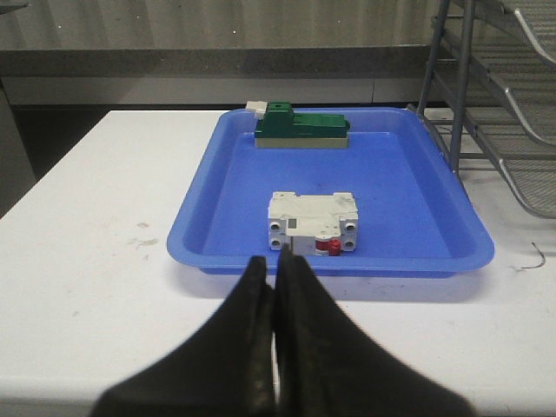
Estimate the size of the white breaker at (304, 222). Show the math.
Real size: about 7.4 cm
Edges: (268, 222), (357, 224)
Apparent size = sqrt((357 - 268)^2 + (224 - 222)^2) = 89 px
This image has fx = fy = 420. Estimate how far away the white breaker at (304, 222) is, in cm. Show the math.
Distance from the camera = focal length * real size / apparent size = 420 * 7.4 / 89 = 34.9 cm
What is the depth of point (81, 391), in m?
0.27
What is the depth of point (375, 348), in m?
0.07
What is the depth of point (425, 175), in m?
0.45
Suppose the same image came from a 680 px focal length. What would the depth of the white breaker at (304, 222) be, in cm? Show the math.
Distance from the camera = focal length * real size / apparent size = 680 * 7.4 / 89 = 56.5 cm
